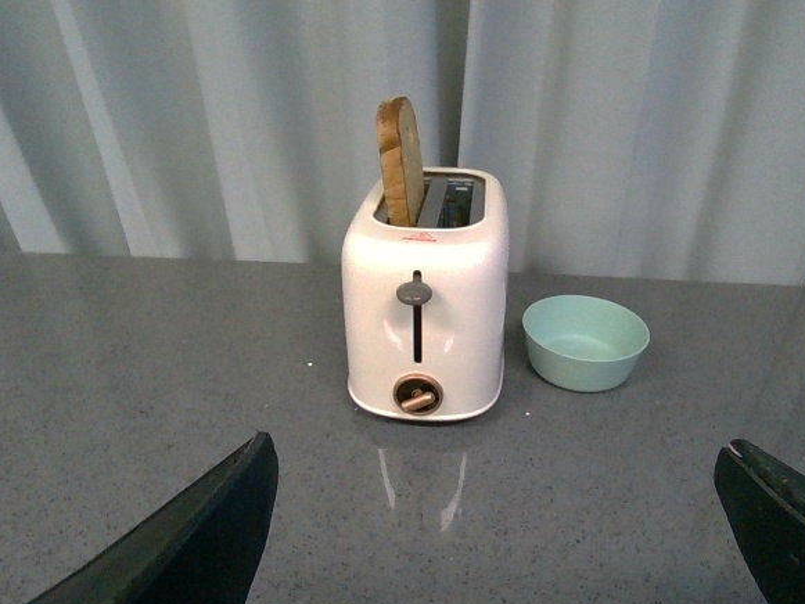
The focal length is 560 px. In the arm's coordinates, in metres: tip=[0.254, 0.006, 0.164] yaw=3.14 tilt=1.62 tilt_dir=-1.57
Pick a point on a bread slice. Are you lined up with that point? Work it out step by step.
Bread slice: at (395, 118)
Where the gripper would land if lowered vertically: below the image
Error right in the image ≈ -0.043 m
Error up in the image ≈ 0.364 m
Image right, in the arm's axes = (cos(yaw), sin(yaw)) = (cos(3.14), sin(3.14)) = (-1.000, 0.002)
Image up, in the arm's axes = (-sin(yaw), cos(yaw)) = (-0.002, -1.000)
Move = error right * image right + error up * image up = -0.043 * (-1.000, 0.002) + 0.364 * (-0.002, -1.000) = (0.042, -0.364) m
Goal = tip + move = (0.254, 0.006) + (0.042, -0.364) = (0.296, -0.358) m
Distance to move = sqrt(0.042^2 + (-0.364)^2) = 0.366 m
Lined up (within 0.02 m)? 0.366 >= 0.02, so no
